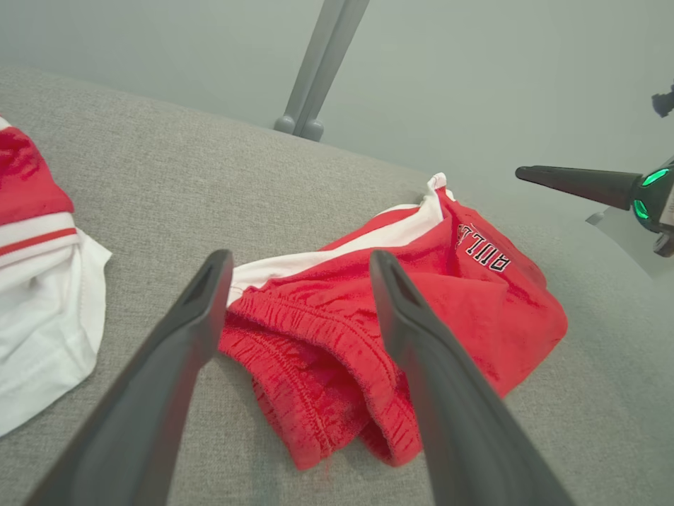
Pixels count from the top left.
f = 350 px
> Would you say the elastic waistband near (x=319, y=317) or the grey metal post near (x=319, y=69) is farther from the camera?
The grey metal post.
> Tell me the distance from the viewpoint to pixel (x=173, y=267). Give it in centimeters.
About 19.6 centimeters.
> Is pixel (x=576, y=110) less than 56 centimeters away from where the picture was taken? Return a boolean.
False
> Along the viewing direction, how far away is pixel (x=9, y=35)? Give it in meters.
About 0.445 meters.
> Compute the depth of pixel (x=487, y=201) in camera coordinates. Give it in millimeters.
About 466 millimeters.
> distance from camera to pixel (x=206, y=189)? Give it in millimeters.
About 250 millimeters.
